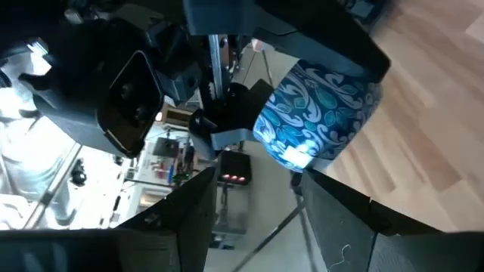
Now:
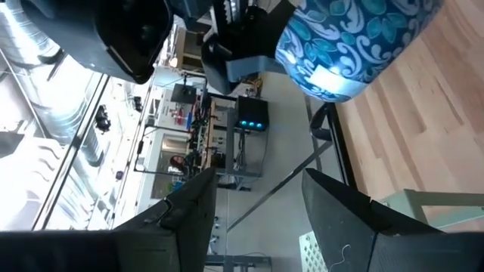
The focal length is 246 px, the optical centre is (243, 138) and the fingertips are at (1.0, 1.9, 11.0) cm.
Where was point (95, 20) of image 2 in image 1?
[97, 111]
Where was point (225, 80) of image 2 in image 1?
[210, 148]
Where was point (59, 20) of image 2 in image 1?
[64, 111]
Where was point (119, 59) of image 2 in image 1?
[114, 140]
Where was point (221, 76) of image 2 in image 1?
[206, 144]
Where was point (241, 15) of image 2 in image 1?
[224, 94]
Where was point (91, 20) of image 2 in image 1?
[94, 111]
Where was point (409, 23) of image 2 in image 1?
[356, 114]
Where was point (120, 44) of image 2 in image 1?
[116, 127]
